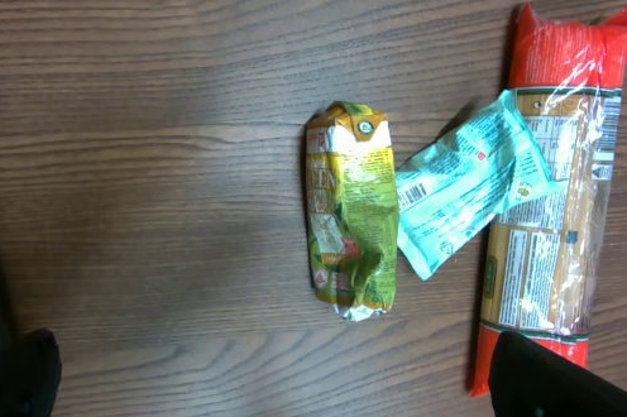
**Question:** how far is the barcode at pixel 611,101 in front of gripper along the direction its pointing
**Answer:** 220 millimeters.

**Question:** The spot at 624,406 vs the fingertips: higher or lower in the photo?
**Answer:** Lower.

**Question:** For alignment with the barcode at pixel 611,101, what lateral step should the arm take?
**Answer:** 241 millimeters right.

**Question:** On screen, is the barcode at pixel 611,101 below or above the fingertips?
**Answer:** Above.

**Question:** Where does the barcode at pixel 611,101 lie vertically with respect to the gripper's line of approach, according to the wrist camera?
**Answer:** 14 millimeters up.

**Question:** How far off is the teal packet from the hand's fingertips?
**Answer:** 254 millimeters.

